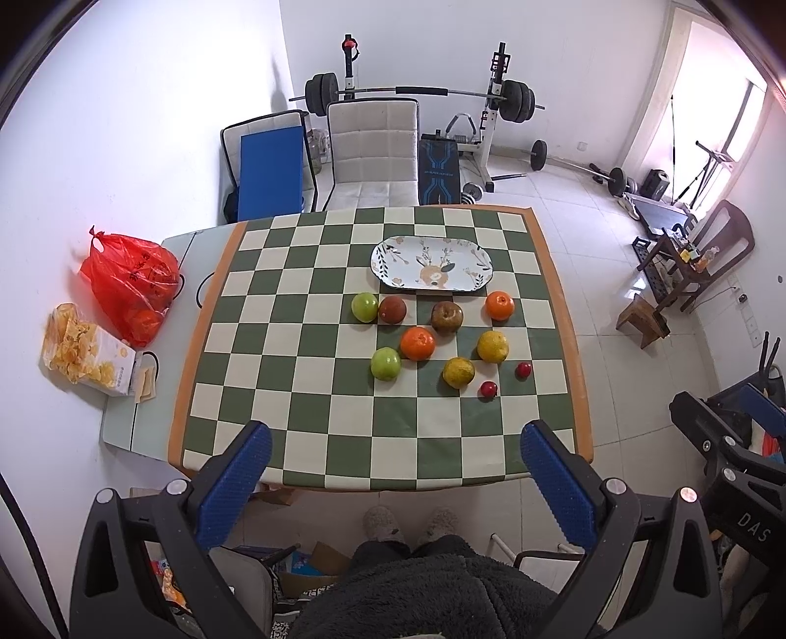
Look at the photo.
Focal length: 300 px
Question: If only a small saucer is free to put one down on, which would fit on it more easily, the green apple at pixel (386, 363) or the plate at pixel (418, 262)?
Answer: the green apple

Question: If the green apple and the plate at pixel (418, 262) were moved into a crowded drawer, which would need the smaller clear patch, the plate at pixel (418, 262) or the green apple?
Answer: the green apple

